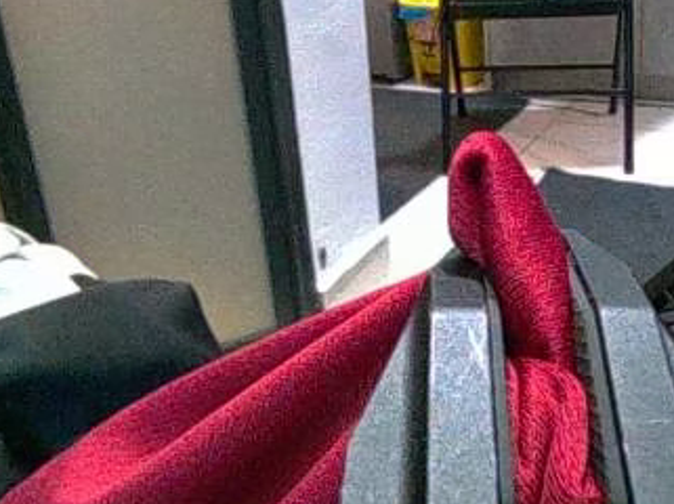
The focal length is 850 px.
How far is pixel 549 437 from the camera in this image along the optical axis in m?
0.08

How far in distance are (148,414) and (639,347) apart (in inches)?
3.65

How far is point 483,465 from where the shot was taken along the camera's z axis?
7.3 cm

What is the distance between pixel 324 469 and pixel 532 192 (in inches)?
1.57

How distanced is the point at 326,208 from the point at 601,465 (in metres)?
1.20

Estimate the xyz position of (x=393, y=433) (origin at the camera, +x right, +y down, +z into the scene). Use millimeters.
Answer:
(5, 16, 79)

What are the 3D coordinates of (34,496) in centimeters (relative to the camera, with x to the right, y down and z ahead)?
(-4.8, 3.9, 14.9)

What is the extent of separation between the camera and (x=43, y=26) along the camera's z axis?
975mm

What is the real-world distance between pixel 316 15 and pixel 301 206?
10.47 inches

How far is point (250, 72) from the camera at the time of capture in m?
1.10

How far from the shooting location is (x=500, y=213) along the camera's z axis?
9.5 centimetres

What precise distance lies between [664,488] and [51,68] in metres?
1.01

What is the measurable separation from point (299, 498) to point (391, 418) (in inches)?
1.11

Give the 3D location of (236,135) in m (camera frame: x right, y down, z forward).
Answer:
(-0.131, -0.153, 1.128)

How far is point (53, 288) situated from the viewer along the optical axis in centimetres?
35.9

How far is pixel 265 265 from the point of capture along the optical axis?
48.03 inches

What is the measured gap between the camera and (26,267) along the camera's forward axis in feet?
1.23

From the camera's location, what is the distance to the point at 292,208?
1193mm
